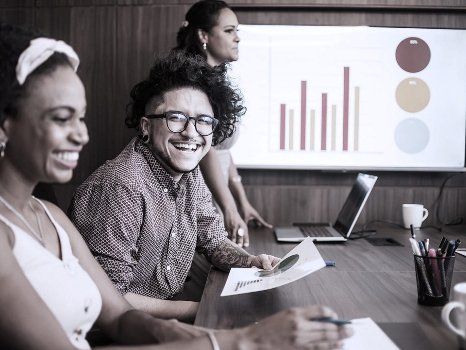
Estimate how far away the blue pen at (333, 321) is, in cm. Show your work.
Edges: (311, 318), (350, 323)
Actual size across the line of sight ≈ 6.7 cm
Apparent size = √((350 − 311)² + (323 − 318)²) = 39 px
Focal length ≈ 490 px
Distance from the camera = focal length × actual size / apparent size = 490 × 6.7 / 39 = 84.2 cm
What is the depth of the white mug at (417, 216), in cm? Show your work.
Edges: (402, 215), (428, 215)
Actual size across the line of sight ≈ 12.7 cm
Apparent size = 428 − 402 = 26 px
Distance from the camera = focal length × actual size / apparent size = 490 × 12.7 / 26 = 239.3 cm
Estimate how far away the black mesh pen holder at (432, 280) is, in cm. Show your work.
Edges: (435, 257), (434, 306)
Actual size across the line of sight ≈ 11.0 cm
Apparent size = √((435 − 434)² + (306 − 257)²) = 49 px
Distance from the camera = focal length × actual size / apparent size = 490 × 11.0 / 49 = 110.0 cm
